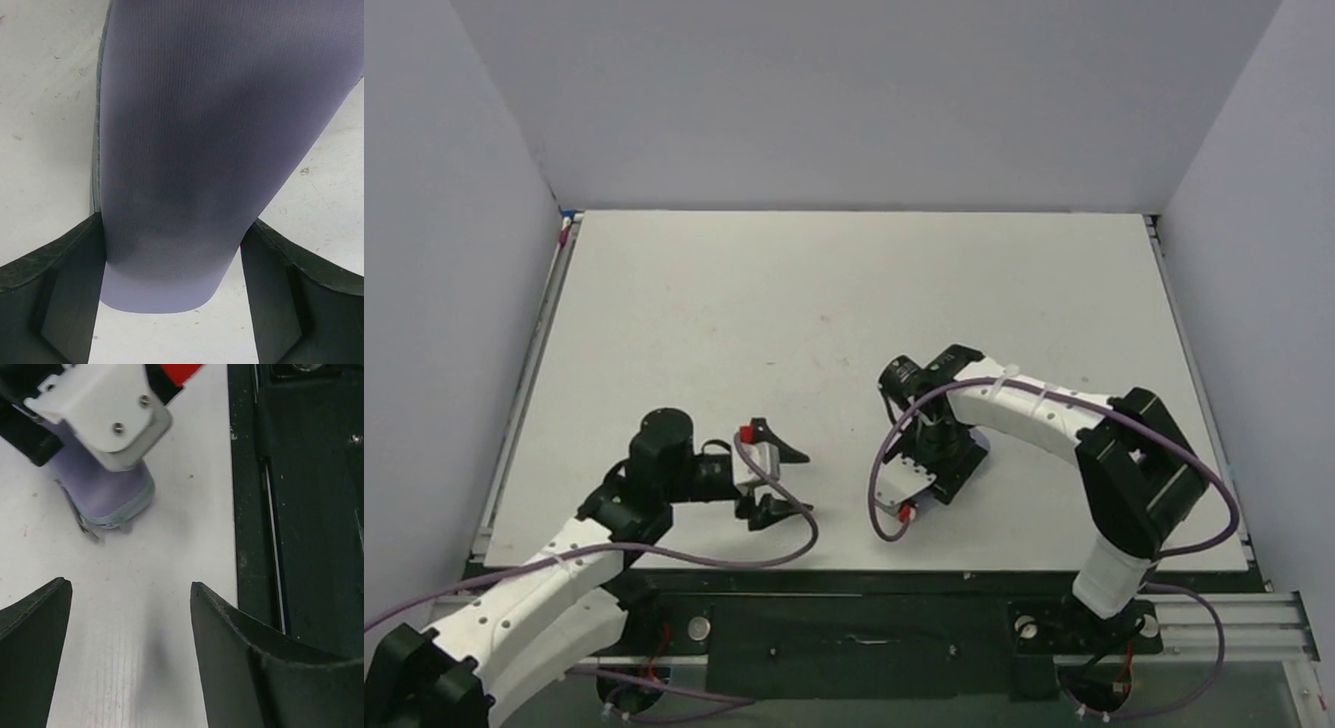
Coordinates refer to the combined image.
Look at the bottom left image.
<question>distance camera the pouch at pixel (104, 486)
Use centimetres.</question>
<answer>26.1 centimeters</answer>
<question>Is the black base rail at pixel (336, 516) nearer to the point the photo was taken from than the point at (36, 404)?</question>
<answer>No</answer>
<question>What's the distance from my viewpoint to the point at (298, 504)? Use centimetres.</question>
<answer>29.7 centimeters</answer>
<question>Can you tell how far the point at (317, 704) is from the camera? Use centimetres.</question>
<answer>4.9 centimeters</answer>
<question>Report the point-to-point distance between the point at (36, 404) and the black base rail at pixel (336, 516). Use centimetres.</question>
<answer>24.4 centimeters</answer>
